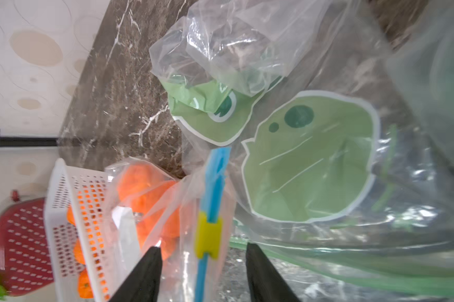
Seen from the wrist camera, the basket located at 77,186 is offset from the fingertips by 25 cm left.
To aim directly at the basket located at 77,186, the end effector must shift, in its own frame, down.
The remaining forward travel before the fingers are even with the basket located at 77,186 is 21 cm.
